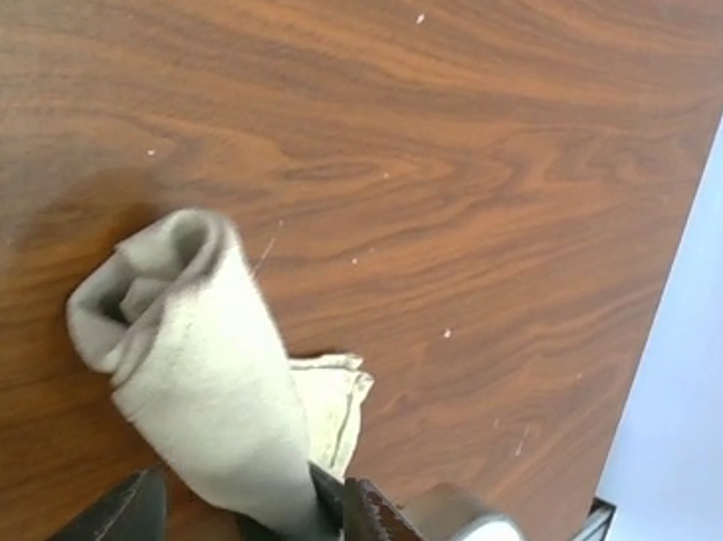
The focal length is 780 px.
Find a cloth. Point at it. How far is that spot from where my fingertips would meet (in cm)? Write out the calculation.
Where the fingertips would meet: at (251, 488), depth ≈ 14.8 cm
Cloth: at (173, 320), depth ≈ 21.2 cm
Ahead = object depth − fingertip depth = 21.2 − 14.8 = 6.4 cm
Right of the fingertips ≈ -2.5 cm
Down from the fingertips ≈ -3.6 cm
Straight-line distance = √(ahead² + right² + down²) = √(6.4² + (-2.5)² + (-3.6)²) = 7.8 cm
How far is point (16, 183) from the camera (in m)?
0.204
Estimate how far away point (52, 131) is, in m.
0.206
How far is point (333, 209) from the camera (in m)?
0.303
